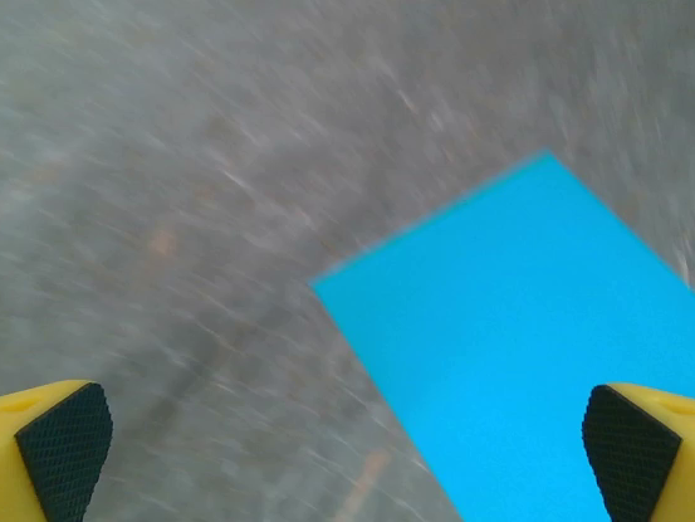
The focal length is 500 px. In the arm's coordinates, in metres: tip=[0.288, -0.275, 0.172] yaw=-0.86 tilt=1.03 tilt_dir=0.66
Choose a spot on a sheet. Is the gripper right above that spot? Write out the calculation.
Sheet: pixel (548, 333)
Going straight down, the gripper lands at: (322, 486)
Gap right in the picture ≈ 0.123 m
Gap up in the picture ≈ 0.075 m
Picture right, in the arm's axes = (cos(yaw), sin(yaw)) = (cos(-0.86), sin(-0.86)) = (0.652, -0.758)
Picture up, in the arm's axes = (-sin(yaw), cos(yaw)) = (0.758, 0.652)
Move = gap right * picture right + gap up * picture up = 0.123 * (0.652, -0.758) + 0.075 * (0.758, 0.652) = (0.137, -0.044) m
Target = tip + move = (0.288, -0.275) + (0.137, -0.044) = (0.425, -0.319) m
Length of the move = sqrt(0.137^2 + (-0.044)^2) = 0.144 m
Lined up (within 0.02 m)? 0.144 >= 0.02, so no
